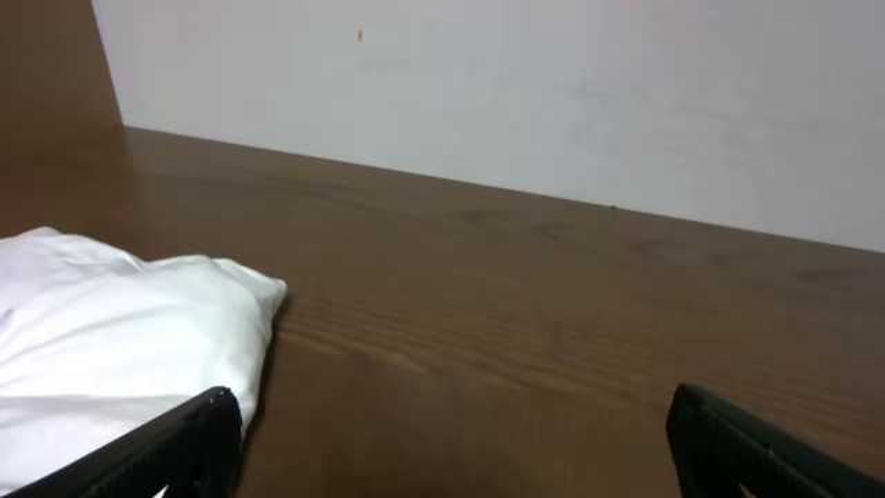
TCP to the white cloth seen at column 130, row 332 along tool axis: 13.2 cm.
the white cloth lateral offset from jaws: Left by 17.6 cm.
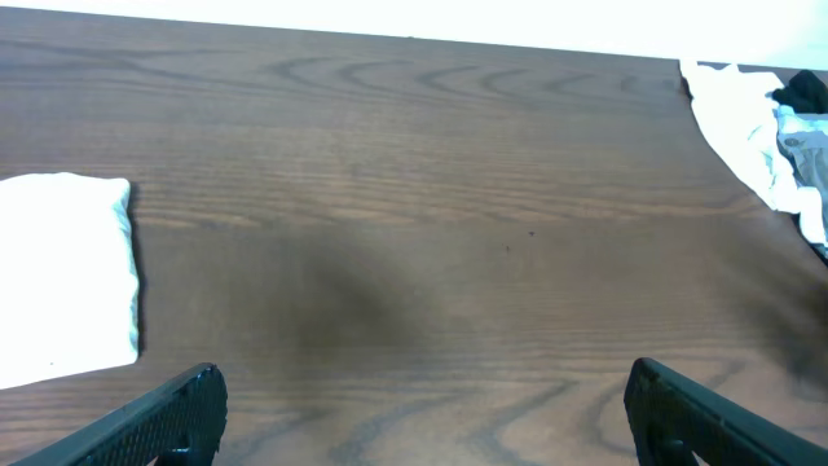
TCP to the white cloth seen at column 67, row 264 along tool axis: 21.8 cm.
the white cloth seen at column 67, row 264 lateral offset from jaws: Left by 28.2 cm.
